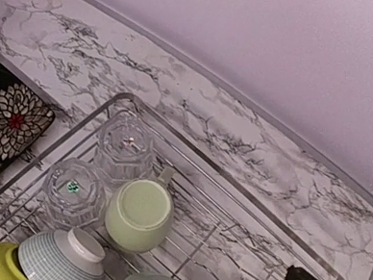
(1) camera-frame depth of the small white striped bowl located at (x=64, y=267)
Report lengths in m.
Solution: ~0.302 meters.
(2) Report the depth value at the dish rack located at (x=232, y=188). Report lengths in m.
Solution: ~0.517 meters.
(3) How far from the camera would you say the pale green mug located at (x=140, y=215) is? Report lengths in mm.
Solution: ~332 millimeters.
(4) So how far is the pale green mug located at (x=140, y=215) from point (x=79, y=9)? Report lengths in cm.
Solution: ~47.8 centimeters.
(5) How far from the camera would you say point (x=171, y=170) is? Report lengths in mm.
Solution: ~500 millimeters.
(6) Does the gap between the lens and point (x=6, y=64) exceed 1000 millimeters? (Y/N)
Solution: N.
